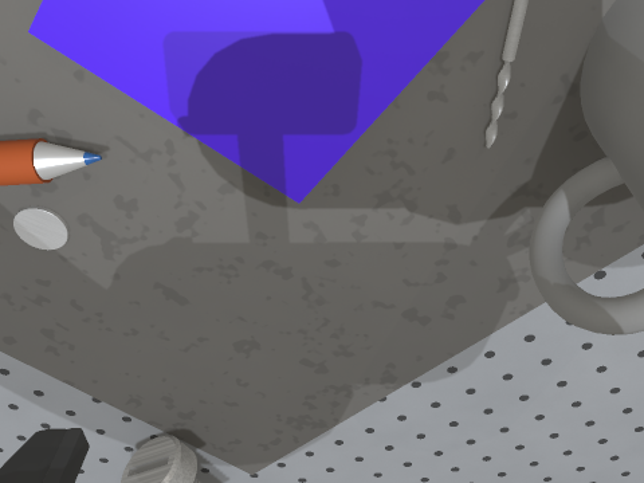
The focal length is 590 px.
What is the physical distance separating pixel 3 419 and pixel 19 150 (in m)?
0.184

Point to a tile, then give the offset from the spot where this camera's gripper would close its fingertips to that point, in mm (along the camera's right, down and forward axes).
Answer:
(258, 69), offset (-36, -86, 97)

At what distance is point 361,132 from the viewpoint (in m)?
0.203

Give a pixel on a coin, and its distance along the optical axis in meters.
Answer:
[40, 227], 0.236 meters

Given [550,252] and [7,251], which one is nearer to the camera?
[550,252]

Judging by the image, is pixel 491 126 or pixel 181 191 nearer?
pixel 491 126

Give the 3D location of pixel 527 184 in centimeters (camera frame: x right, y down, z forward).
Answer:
(7.7, -2.1, 21.8)

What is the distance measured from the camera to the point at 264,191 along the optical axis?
224 millimetres

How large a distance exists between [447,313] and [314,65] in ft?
0.421

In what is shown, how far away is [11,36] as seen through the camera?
0.626 ft

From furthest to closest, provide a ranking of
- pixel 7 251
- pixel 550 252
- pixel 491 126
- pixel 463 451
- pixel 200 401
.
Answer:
1. pixel 463 451
2. pixel 200 401
3. pixel 7 251
4. pixel 491 126
5. pixel 550 252

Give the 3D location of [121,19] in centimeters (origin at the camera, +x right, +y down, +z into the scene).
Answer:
(-6.1, -6.7, 18.2)

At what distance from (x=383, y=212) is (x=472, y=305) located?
65 mm

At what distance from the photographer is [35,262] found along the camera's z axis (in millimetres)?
250

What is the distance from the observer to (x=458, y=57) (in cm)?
18.9

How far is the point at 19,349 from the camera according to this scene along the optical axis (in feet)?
0.934

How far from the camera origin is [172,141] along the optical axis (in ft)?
0.696

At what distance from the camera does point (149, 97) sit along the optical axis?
19.8 centimetres

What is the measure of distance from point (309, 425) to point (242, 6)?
22.0 centimetres
